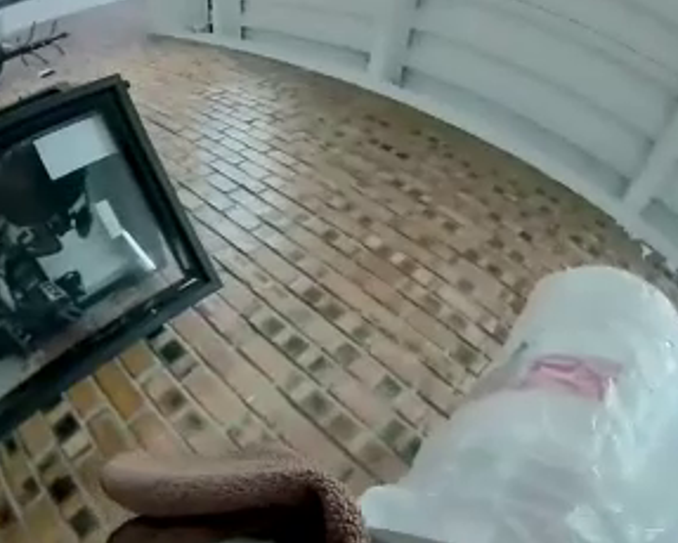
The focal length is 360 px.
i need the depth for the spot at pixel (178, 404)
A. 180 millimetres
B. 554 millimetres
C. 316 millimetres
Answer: B
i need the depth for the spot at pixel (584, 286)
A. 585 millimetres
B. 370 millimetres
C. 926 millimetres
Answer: B
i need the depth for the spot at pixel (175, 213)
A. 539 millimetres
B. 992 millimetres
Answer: A
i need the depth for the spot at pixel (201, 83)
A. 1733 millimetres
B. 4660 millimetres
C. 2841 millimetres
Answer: A
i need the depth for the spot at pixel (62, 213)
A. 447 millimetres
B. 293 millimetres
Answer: A
